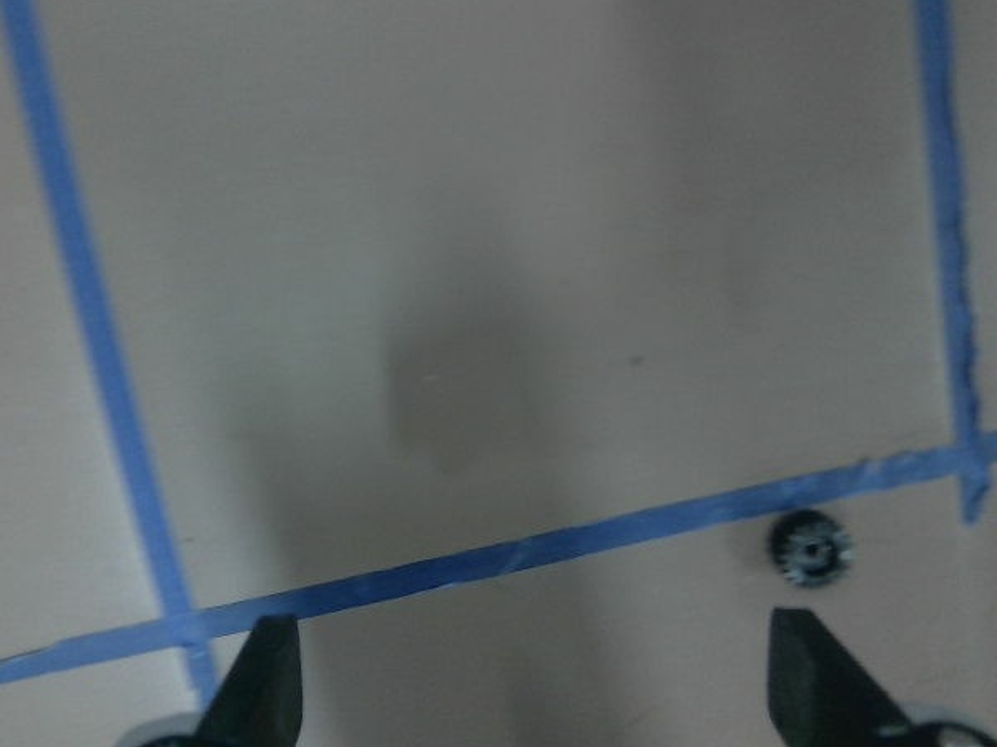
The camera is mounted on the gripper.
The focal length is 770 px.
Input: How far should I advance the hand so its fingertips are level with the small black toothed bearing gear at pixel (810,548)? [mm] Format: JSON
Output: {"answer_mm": 74}
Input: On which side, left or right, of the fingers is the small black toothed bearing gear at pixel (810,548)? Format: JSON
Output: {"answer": "right"}
